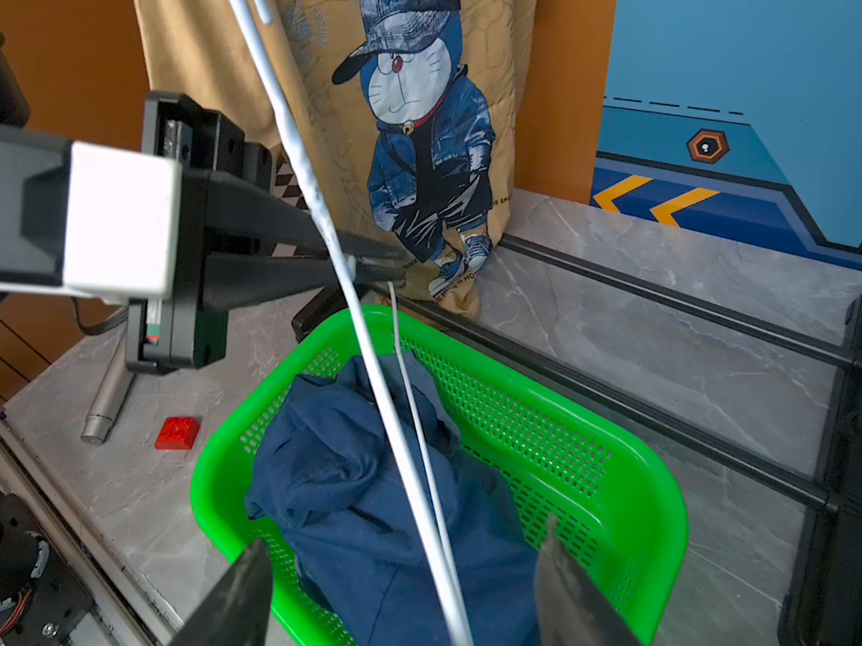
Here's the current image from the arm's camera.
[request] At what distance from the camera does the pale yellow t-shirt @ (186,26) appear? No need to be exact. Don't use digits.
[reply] thirty-one centimetres
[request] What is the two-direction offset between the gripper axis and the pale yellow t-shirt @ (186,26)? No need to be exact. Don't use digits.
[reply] left: fifteen centimetres and up: ten centimetres
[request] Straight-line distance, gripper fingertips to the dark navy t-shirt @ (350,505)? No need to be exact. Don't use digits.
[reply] thirty centimetres
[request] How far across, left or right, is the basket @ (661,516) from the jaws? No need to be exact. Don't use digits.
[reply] right: nineteen centimetres
